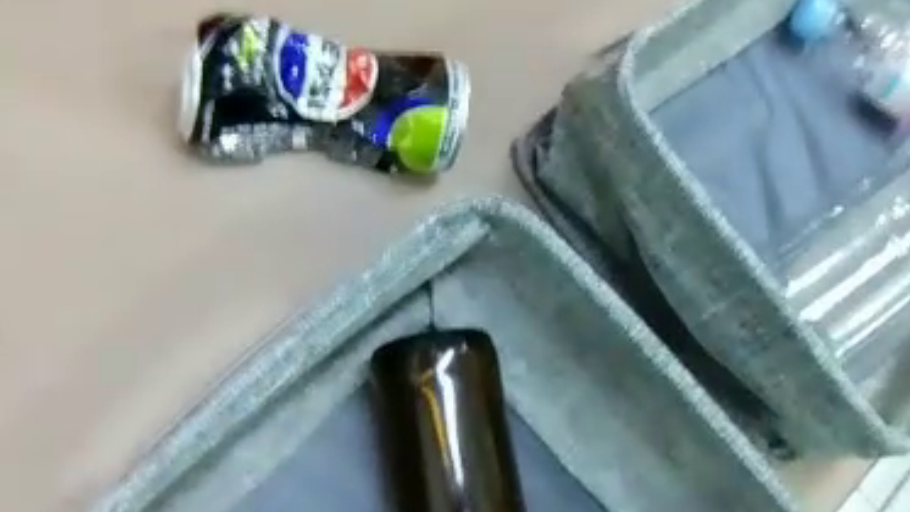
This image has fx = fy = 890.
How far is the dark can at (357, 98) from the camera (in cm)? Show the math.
True span ≈ 12.6 cm
Endpoints: (182, 84), (469, 108)
Span in pixels = √((469 - 182)² + (108 - 84)²) = 288 px
Distance = focal length × true span / span in pixels = 890 × 12.6 / 288 = 38.9 cm
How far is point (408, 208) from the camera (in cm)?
42.3
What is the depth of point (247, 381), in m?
0.305
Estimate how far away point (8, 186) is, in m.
0.375
